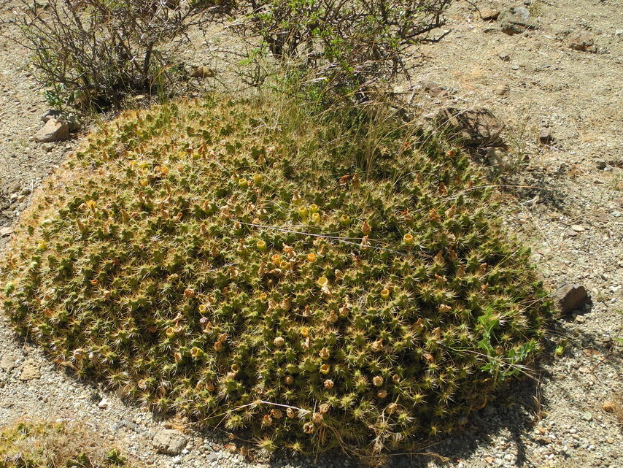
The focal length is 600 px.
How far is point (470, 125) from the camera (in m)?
2.926
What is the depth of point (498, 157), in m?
2.782
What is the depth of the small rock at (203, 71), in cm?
358.0
